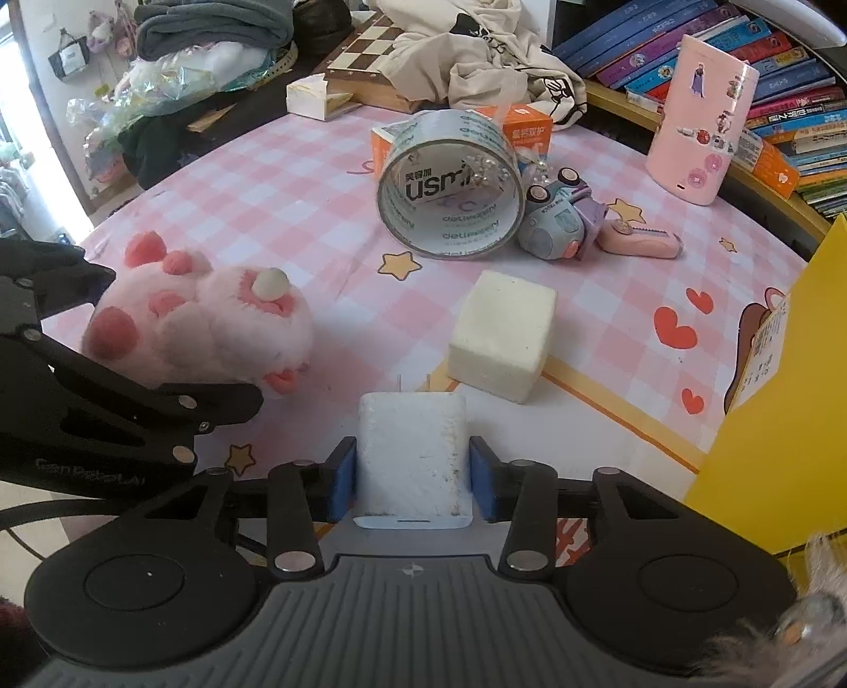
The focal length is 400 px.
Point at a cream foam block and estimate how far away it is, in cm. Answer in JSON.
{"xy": [503, 339], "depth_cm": 17.2}
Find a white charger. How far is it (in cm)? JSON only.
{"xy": [413, 455], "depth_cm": 13.1}
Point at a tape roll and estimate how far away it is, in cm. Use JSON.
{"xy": [450, 186], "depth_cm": 26.7}
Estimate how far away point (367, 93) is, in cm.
38.6
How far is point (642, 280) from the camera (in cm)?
23.5
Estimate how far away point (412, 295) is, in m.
0.227
